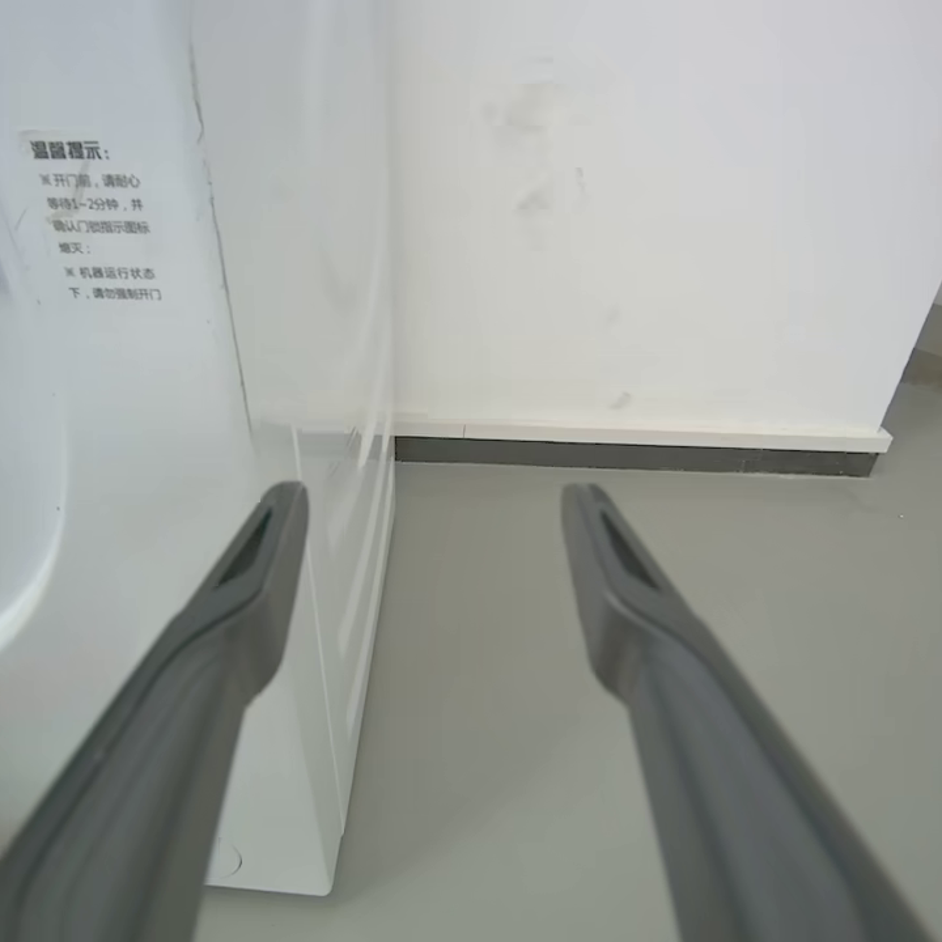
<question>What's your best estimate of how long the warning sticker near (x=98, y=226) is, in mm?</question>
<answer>50 mm or so.</answer>
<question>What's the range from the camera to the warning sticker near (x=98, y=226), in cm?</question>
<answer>19.3 cm, roughly.</answer>
